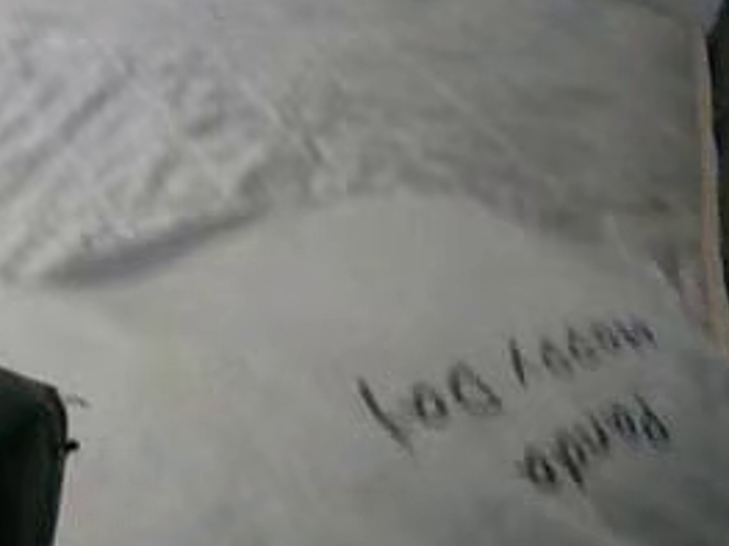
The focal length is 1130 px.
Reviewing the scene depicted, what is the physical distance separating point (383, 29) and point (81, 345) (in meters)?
0.75

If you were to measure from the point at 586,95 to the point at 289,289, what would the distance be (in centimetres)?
67.2

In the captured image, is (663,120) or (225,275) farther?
(663,120)

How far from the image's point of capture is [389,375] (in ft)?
1.35

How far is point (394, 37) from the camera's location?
1.09m

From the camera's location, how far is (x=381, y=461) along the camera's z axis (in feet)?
1.23

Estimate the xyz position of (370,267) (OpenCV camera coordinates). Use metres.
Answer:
(0.002, -0.002, 0.496)

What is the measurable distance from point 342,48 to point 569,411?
26.30 inches

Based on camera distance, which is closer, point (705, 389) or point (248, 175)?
point (705, 389)

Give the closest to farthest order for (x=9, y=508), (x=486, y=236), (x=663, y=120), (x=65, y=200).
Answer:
1. (x=9, y=508)
2. (x=486, y=236)
3. (x=65, y=200)
4. (x=663, y=120)

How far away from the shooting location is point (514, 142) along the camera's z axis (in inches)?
37.94

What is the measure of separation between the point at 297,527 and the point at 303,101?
0.64m

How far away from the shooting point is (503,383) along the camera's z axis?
42.6 centimetres

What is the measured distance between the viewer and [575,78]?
1.09m

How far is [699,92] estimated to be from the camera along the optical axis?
1.12 meters

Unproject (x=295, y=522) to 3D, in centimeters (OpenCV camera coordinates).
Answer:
(-2.2, 7.8, 34.9)

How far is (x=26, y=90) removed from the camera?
858mm

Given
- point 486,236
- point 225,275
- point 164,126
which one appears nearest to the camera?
point 225,275

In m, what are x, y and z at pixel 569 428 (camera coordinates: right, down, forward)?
(0.077, 0.059, 0.423)

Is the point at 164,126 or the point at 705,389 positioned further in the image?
the point at 164,126

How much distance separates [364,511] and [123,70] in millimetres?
635

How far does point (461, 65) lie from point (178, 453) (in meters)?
0.76

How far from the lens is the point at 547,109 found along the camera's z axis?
3.364 ft
